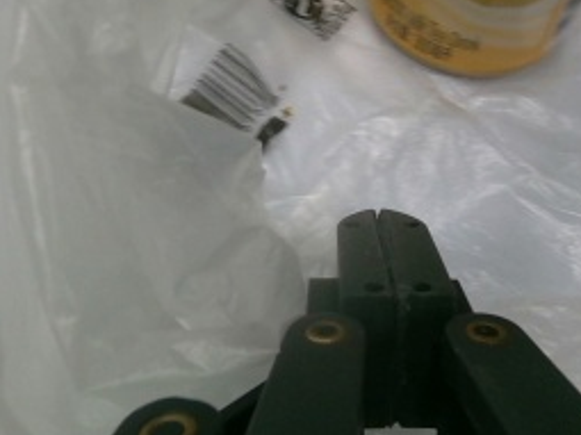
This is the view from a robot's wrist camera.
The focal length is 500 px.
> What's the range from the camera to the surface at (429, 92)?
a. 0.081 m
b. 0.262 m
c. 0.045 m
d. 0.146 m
d
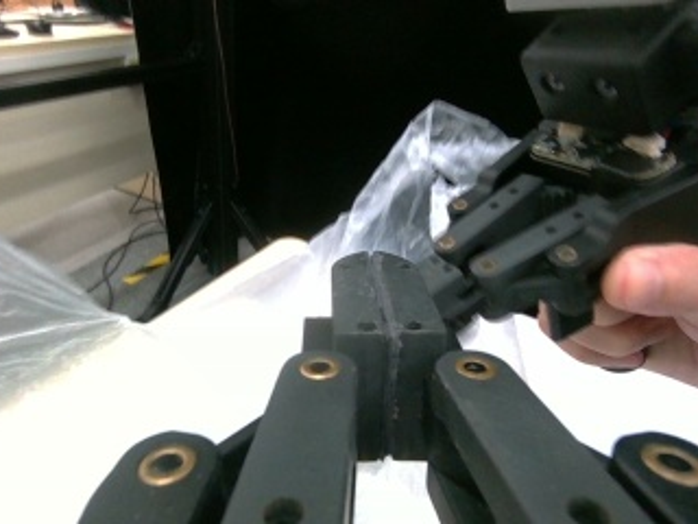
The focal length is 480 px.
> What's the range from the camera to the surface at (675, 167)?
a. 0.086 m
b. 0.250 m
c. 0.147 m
c
